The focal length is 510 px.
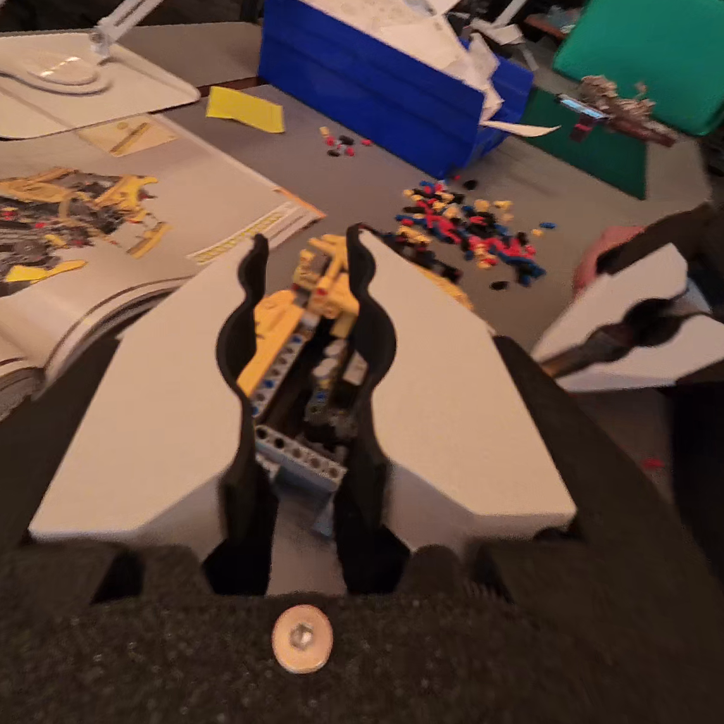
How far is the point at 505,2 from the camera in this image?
2564 mm

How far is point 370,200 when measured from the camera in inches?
17.96

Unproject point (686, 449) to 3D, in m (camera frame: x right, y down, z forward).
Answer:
(0.205, 0.050, 0.361)

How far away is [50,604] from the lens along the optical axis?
58mm

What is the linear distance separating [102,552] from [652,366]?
0.925 feet

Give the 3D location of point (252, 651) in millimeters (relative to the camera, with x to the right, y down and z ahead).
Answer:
(-11, 27, 53)

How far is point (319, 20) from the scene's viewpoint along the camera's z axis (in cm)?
49.1

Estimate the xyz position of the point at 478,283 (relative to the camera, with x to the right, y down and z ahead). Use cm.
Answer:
(9.3, -7.0, 42.6)

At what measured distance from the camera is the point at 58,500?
6.6 cm

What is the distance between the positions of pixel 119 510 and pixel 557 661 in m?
0.051

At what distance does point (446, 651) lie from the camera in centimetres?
5.5

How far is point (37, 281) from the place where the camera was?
0.225 m

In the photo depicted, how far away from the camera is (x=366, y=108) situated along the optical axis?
52.8 centimetres

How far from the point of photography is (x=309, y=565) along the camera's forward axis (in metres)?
0.225
